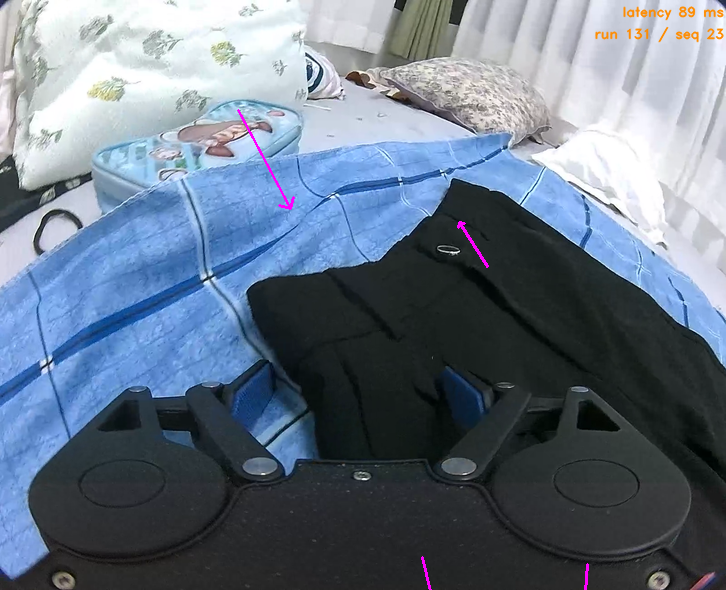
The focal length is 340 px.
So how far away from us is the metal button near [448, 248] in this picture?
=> 0.235 meters
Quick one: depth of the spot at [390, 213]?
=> 0.303 meters
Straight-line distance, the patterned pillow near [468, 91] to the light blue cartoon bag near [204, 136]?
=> 0.833 meters
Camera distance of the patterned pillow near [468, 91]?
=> 0.817 meters
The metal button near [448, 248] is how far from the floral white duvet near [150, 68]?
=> 0.376 meters
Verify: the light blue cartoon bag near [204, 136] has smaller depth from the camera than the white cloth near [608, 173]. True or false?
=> True
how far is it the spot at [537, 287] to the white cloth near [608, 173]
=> 0.808 meters
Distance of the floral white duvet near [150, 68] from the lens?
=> 0.272 meters
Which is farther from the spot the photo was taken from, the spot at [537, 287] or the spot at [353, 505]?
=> The spot at [537, 287]
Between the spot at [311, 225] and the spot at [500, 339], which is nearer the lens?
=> The spot at [500, 339]
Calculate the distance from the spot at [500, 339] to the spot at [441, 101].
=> 0.867 meters
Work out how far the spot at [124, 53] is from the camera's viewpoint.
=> 0.245 meters
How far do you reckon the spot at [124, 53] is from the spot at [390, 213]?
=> 0.362 meters
